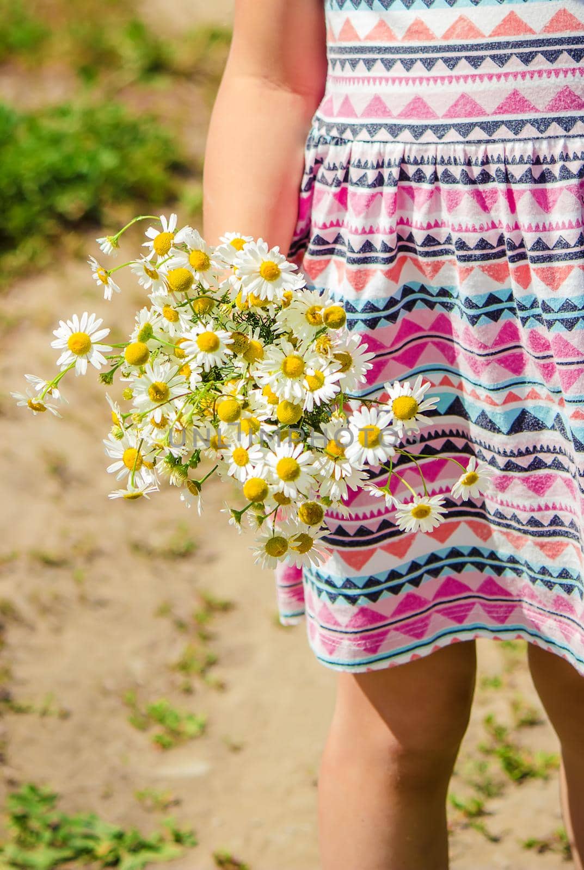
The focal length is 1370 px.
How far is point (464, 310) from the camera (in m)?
0.934
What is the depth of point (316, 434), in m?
0.796
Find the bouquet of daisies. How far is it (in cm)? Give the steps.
Location: (245, 391)
Opposite edges: (88, 263), (440, 520)
Span in pixels = √((440 - 88)² + (520 - 263)²) = 436 px
Physical span ≈ 25.5 cm
Distance from the camera = focal length · physical span / span in pixels = 1370 · 25.5 / 436 = 80.1 cm
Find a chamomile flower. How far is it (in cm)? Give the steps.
Location: (265, 272)
Opposite edges: (238, 255), (299, 289)
Span in pixels = √((299 - 238)² + (289 - 255)²) = 70 px
Physical span ≈ 4.0 cm
Distance from the camera = focal length · physical span / span in pixels = 1370 · 4.0 / 70 = 78.3 cm
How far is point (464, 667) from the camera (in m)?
1.062
